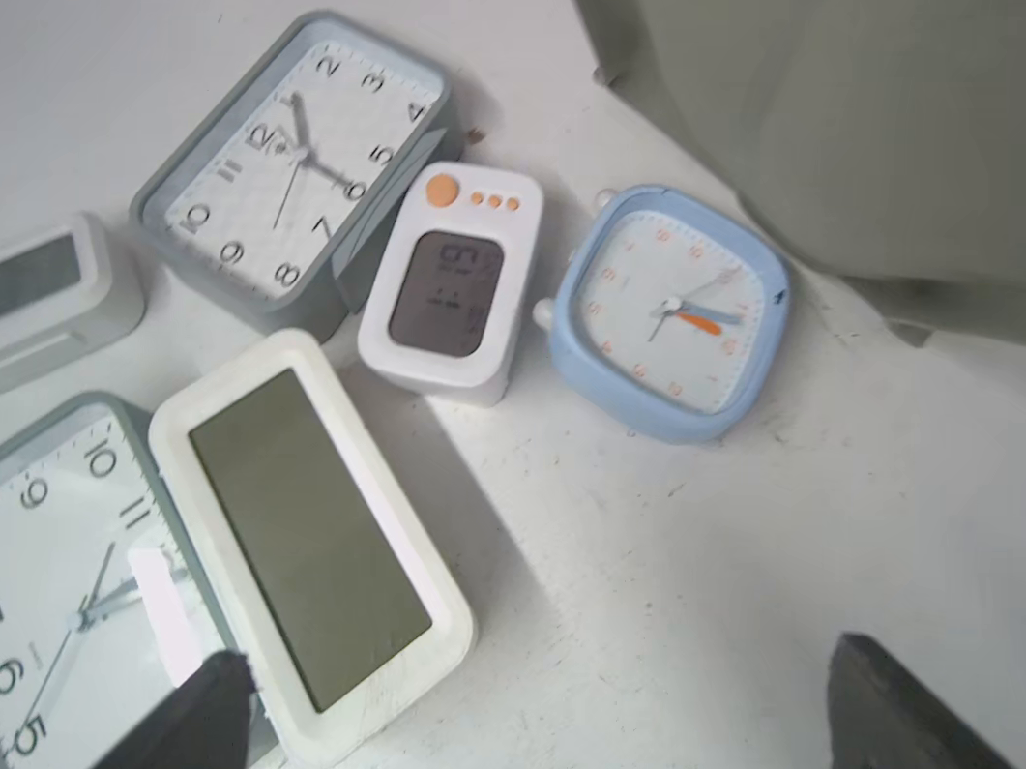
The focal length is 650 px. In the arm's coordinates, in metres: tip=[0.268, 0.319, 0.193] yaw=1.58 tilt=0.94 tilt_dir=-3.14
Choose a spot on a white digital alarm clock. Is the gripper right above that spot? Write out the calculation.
White digital alarm clock: pixel (9, 312)
Going straight down, the gripper lands at: (474, 672)
Error right in the image ≈ -0.207 m
Error up in the image ≈ 0.130 m
Image right, in the arm's axes = (cos(yaw), sin(yaw)) = (cos(1.58), sin(1.58)) = (-0.009, 1.000)
Image up, in the arm's axes = (-sin(yaw), cos(yaw)) = (-1.000, -0.009)
Move = error right * image right + error up * image up = -0.207 * (-0.009, 1.000) + 0.130 * (-1.000, -0.009) = (-0.128, -0.208) m
New position = tip + move = (0.268, 0.319) + (-0.128, -0.208) = (0.140, 0.111) m
Length of the move = sqrt((-0.128)^2 + (-0.208)^2) = 0.244 m
Lined up (within 0.02 m)? 0.244 >= 0.02, so no
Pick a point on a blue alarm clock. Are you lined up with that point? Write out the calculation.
Blue alarm clock: pixel (666, 312)
Going straight down, the gripper lands at: (474, 672)
Error right in the image ≈ 0.085 m
Error up in the image ≈ 0.134 m
Image right, in the arm's axes = (cos(yaw), sin(yaw)) = (cos(1.58), sin(1.58)) = (-0.009, 1.000)
Image up, in the arm's axes = (-sin(yaw), cos(yaw)) = (-1.000, -0.009)
Move = error right * image right + error up * image up = 0.085 * (-0.009, 1.000) + 0.134 * (-1.000, -0.009) = (-0.135, 0.084) m
New position = tip + move = (0.268, 0.319) + (-0.135, 0.084) = (0.133, 0.403) m
Length of the move = sqrt((-0.135)^2 + 0.084^2) = 0.159 m
Lined up (within 0.02 m)? 0.159 >= 0.02, so no
